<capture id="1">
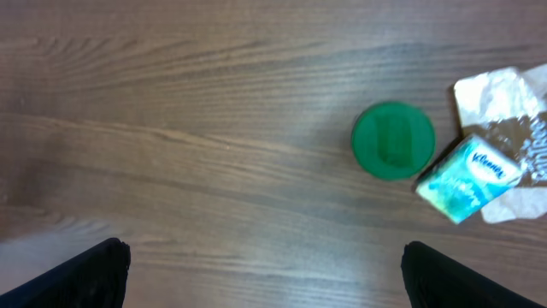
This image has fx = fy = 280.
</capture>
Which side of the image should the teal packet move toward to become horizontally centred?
left

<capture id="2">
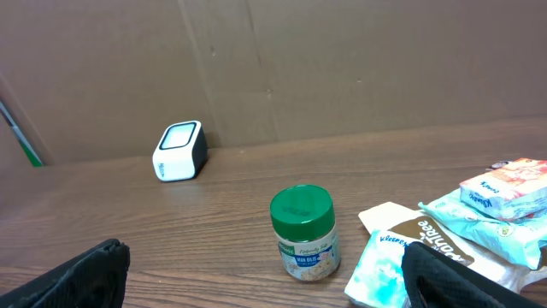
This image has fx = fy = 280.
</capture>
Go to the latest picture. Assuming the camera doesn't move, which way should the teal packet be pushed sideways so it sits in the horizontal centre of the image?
left

